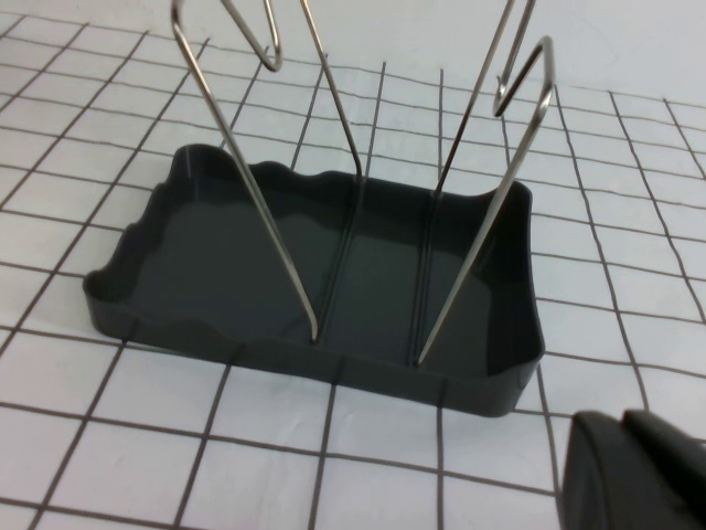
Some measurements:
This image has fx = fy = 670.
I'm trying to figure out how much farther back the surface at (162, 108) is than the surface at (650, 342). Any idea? Approximately 10.1 centimeters.
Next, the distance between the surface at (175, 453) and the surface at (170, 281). Approximately 10.7 centimeters.
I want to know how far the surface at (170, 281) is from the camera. Approximately 36.4 centimeters.
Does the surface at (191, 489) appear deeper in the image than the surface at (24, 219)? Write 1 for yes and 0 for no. 0
